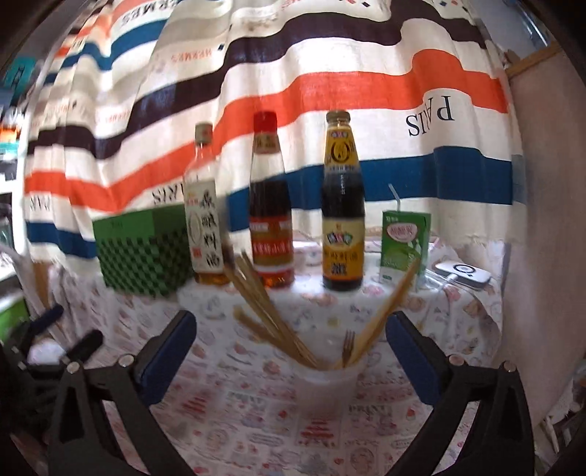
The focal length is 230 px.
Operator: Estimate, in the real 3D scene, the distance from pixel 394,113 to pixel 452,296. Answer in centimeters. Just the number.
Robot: 28.1
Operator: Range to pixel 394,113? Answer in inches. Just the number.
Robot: 10.5
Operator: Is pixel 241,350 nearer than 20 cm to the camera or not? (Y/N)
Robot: N
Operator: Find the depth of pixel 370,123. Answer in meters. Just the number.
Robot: 0.275
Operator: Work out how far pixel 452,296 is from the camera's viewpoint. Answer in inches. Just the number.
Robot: 10.0
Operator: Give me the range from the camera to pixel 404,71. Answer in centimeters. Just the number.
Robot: 23.7
